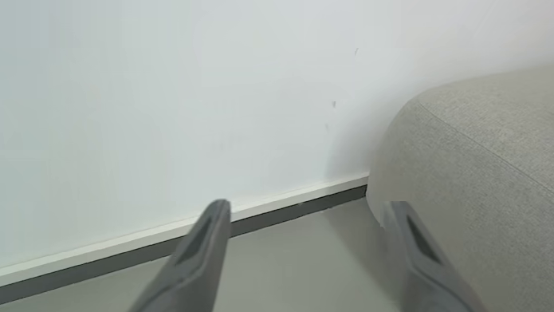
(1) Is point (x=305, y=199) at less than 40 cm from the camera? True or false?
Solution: False.
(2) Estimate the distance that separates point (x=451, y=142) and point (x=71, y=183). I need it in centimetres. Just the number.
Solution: 53.0
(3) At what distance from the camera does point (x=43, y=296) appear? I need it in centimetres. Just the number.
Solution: 61.5
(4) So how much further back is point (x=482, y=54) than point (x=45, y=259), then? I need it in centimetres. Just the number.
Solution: 19.0
